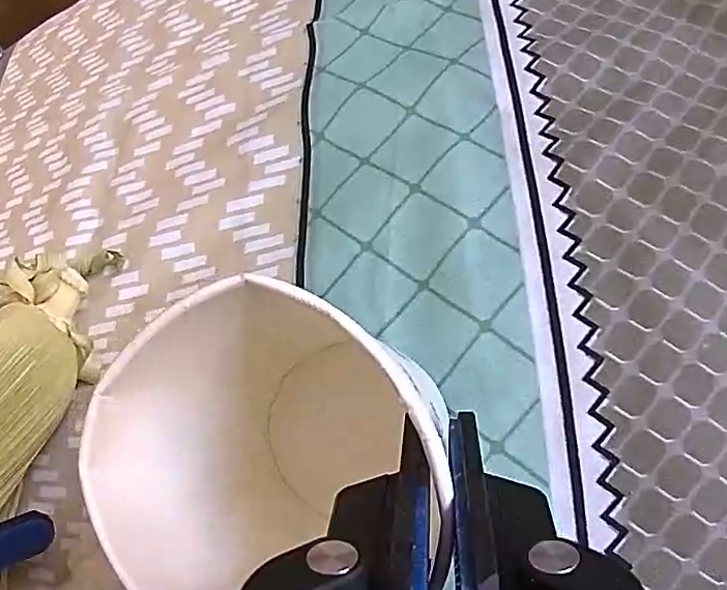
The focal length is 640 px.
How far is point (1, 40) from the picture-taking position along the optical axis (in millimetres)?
959

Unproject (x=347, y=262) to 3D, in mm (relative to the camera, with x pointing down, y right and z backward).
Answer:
(-11, -5, -213)

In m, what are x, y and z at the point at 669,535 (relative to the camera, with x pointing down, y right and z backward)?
(0.062, 0.076, -0.140)

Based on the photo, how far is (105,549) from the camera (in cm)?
11.5

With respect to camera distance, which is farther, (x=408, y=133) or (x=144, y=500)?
(x=408, y=133)

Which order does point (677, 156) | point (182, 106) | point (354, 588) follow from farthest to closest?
point (182, 106)
point (677, 156)
point (354, 588)

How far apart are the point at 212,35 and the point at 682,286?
0.836 feet

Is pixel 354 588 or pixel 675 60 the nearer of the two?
pixel 354 588

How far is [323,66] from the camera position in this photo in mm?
259

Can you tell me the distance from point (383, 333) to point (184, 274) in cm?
9.0

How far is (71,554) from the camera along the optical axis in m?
0.209

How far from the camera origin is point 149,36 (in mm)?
330

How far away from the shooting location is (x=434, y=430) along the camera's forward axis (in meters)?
0.102

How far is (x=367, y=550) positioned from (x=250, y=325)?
0.058 m

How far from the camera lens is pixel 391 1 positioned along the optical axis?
0.860 ft

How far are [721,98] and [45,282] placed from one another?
26.7 centimetres

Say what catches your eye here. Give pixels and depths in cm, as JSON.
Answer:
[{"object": "white paper cup", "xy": [240, 437], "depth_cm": 14.4}]

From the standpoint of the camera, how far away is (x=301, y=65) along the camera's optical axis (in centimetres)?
26.5
